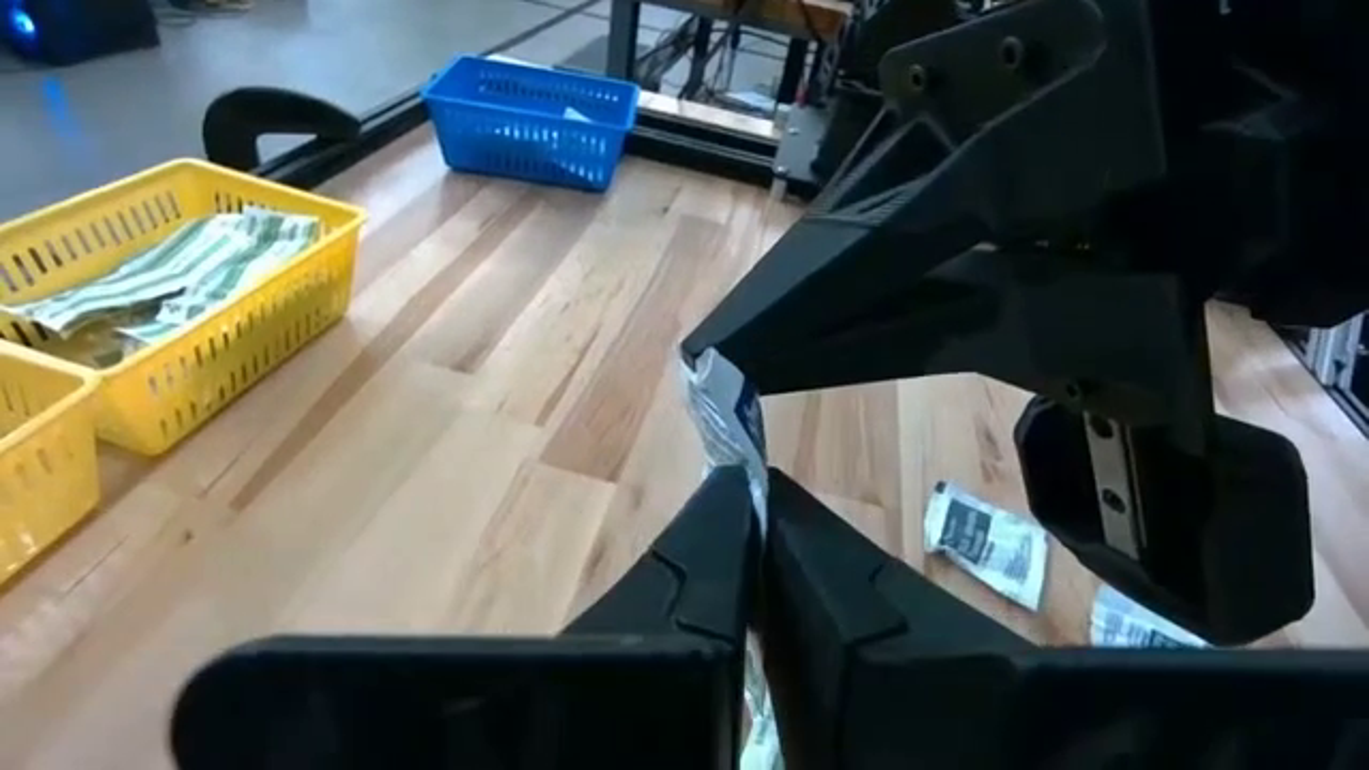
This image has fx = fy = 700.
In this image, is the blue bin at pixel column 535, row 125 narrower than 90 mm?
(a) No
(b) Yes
(a) No
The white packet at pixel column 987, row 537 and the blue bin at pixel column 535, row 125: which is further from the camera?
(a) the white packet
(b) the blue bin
(b) the blue bin
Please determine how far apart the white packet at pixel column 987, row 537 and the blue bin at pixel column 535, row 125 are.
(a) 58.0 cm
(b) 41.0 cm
(b) 41.0 cm
